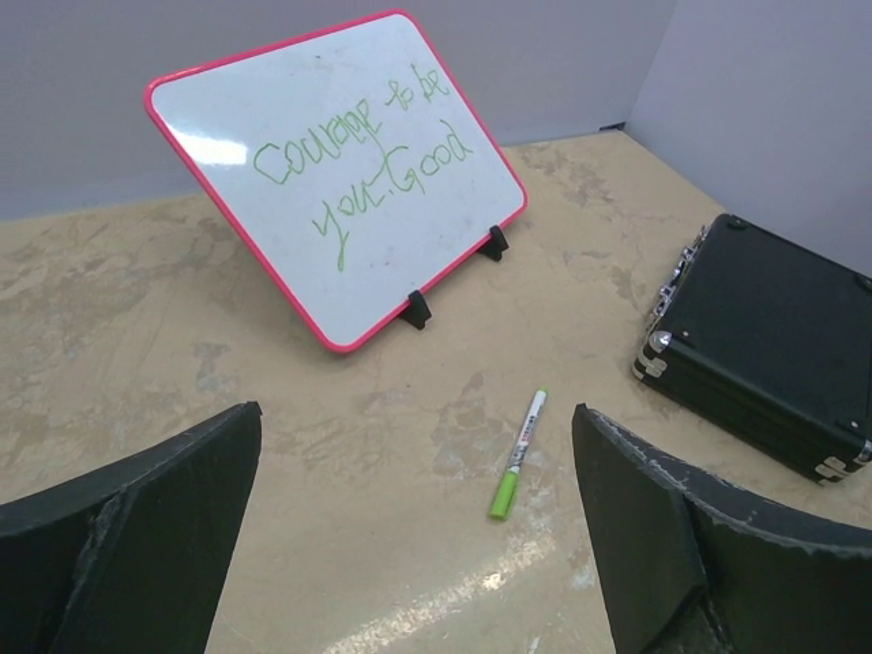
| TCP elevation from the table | 27.0 cm. |
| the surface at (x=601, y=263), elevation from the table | 0.0 cm. |
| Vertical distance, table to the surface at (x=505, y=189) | 4.8 cm. |
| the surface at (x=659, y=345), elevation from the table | 5.4 cm. |
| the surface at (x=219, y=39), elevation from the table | 15.8 cm. |
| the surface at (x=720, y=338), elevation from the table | 6.2 cm. |
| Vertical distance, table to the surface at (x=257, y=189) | 11.4 cm. |
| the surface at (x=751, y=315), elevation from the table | 6.2 cm. |
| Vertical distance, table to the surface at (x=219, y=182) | 12.4 cm. |
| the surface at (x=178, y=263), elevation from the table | 0.0 cm. |
